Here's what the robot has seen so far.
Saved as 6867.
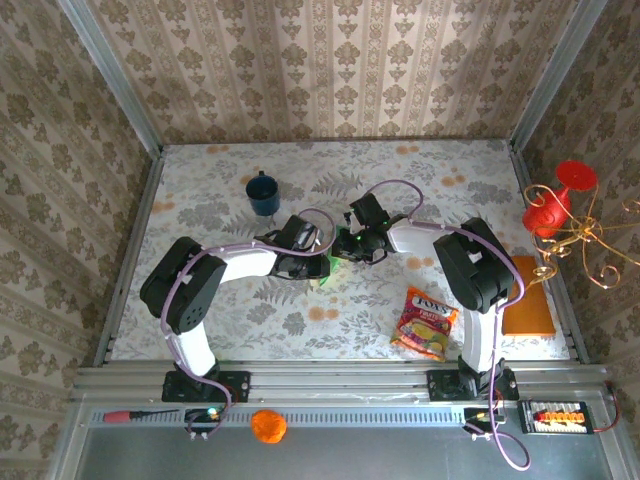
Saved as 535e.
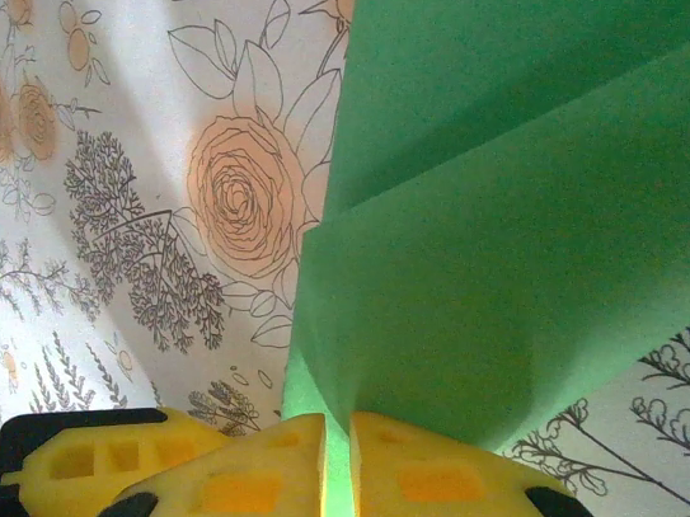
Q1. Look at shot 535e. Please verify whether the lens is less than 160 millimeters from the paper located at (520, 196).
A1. Yes

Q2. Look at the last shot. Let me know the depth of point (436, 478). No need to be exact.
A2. 72 millimeters

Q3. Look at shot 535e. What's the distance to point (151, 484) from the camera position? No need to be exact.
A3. 66 millimeters

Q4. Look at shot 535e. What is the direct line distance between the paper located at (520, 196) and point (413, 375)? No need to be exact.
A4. 33 millimeters

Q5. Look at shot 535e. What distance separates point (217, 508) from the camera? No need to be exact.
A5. 68 millimeters

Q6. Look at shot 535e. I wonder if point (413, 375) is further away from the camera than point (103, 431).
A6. No

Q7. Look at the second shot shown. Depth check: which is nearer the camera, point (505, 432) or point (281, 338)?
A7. Point (505, 432)

